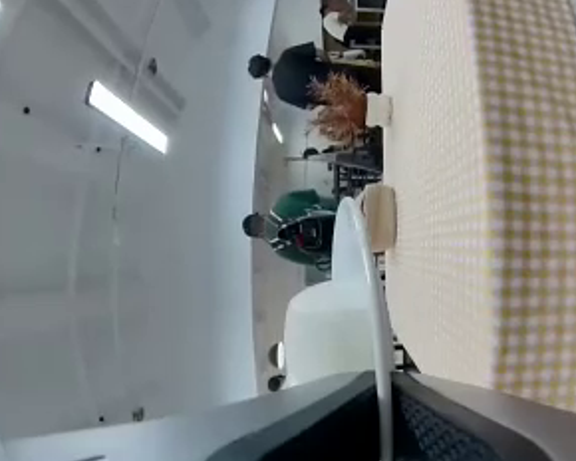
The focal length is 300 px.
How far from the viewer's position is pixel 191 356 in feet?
13.46

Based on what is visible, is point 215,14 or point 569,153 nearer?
point 569,153

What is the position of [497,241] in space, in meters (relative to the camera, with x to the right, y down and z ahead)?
(0.201, 0.012, 0.243)

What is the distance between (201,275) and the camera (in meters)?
4.20

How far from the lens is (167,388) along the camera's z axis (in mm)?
4078

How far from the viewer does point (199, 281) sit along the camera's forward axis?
4.19m

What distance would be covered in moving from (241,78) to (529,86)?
4.74 metres

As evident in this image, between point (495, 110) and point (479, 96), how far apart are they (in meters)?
0.02

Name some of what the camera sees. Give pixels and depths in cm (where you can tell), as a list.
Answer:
- table [499,102]: 25.0 cm
- plate [372,301]

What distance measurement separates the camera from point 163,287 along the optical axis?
13.801 feet

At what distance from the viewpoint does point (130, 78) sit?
3383 millimetres

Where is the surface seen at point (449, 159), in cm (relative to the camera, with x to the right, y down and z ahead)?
(21.6, -9.8, 36.0)

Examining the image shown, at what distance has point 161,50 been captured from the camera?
3.81 meters

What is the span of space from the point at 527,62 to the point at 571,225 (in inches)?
7.90

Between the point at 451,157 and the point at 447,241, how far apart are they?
4.65 inches

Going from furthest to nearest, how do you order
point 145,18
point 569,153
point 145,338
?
point 145,338, point 145,18, point 569,153

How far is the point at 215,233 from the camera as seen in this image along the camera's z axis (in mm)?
4241

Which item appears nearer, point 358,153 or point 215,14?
point 358,153
